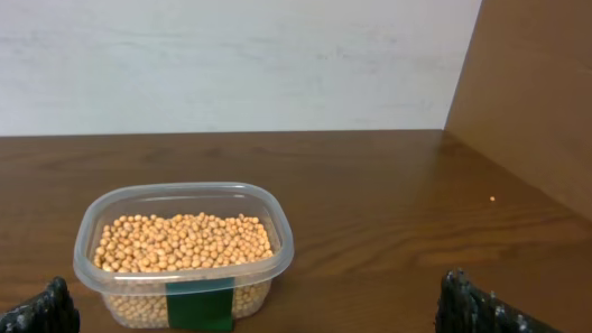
Input: Relative to the beans, is a rightward gripper move in the camera view a move away from or toward it?
Output: away from
Input: Pulling the beans to centre it in the picture: is the trailing edge its left or right side?
Output: left
